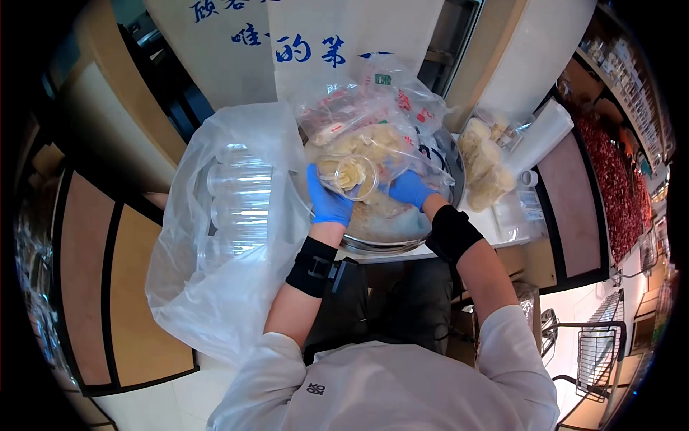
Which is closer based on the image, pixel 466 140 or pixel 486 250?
pixel 486 250

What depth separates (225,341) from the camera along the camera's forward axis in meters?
0.251

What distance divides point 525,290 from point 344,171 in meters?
0.709

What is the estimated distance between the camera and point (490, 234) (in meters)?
0.526

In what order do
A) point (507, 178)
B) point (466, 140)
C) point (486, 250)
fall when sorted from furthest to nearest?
point (466, 140)
point (507, 178)
point (486, 250)

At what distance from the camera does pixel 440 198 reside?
0.435m

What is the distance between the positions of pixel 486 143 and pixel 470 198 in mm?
161

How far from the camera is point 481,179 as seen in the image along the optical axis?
509 millimetres

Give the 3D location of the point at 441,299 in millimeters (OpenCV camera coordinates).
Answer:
(250, 231, 526)

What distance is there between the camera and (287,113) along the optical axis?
41.9cm

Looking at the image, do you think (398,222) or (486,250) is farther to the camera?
(398,222)

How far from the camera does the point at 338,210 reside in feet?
1.327

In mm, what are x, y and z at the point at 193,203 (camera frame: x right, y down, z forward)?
(-328, -22, 383)

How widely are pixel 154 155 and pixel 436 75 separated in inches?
46.48

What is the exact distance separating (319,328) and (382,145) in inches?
18.82

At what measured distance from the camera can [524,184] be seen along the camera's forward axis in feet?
1.917

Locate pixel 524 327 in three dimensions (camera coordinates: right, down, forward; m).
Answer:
(0.241, 0.155, 0.198)

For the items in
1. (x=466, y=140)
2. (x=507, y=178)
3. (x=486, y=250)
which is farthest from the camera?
(x=466, y=140)

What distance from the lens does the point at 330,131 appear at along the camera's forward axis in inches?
22.80

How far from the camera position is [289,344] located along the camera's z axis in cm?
31.1

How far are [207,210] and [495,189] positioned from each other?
678 millimetres

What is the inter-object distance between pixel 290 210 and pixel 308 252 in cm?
11.2
